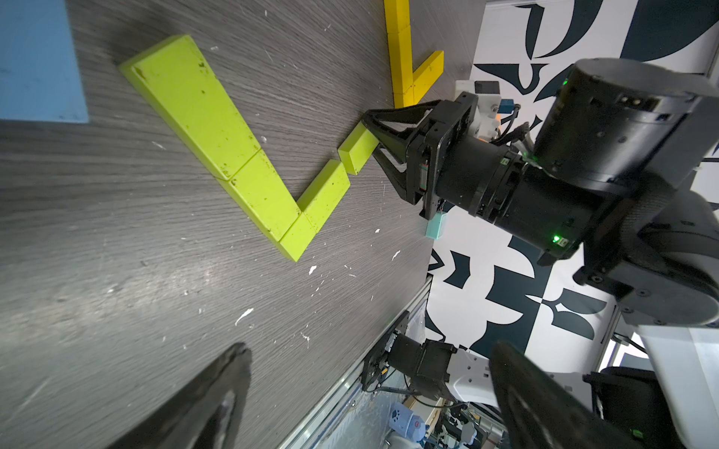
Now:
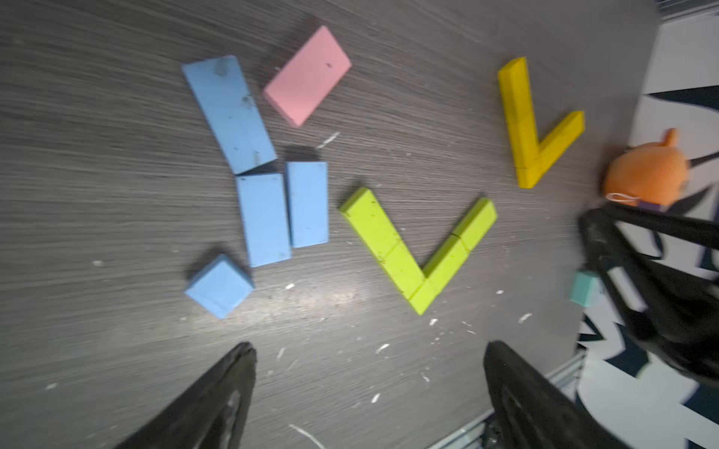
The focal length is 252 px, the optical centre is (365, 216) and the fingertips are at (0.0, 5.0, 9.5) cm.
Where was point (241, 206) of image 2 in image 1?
out of view
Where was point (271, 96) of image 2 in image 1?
out of view
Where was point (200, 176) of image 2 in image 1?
out of view
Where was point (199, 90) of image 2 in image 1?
out of view
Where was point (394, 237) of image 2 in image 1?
[250, 142]
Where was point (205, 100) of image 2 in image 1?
out of view
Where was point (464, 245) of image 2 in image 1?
[346, 170]
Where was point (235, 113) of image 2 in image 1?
out of view
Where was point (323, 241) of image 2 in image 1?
[75, 121]
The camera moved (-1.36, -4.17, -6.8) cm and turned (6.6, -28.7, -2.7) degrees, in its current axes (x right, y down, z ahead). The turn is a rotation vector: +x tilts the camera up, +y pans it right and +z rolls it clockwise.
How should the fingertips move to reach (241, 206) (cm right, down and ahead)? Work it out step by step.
In image 1: out of view, so can't triangulate
Depth by eye ≈ 16.9 cm
Right of the camera = (x - centre x) · depth / focal length = (241 - 365) · 16.9 / 252 = -8.3 cm
Down from the camera = (y - centre y) · depth / focal length = (206 - 216) · 16.9 / 252 = -0.7 cm
From the fingertips = (right, down, depth) - fingertips = (-8.3, -0.7, 16.9) - (0.0, 5.0, 9.5) = (-8.3, -5.7, 7.4) cm
Between the fingers? no
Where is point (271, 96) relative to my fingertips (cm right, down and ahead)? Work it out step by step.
In image 1: out of view, so can't triangulate
Depth by eye ≈ 16.2 cm
Right of the camera ≈ -6.1 cm
Down from the camera ≈ -7.2 cm
From the fingertips = (right, down, depth) - fingertips = (-6.1, -7.2, 16.2) - (0.0, 5.0, 9.5) = (-6.1, -12.2, 6.7) cm
Between the fingers? no
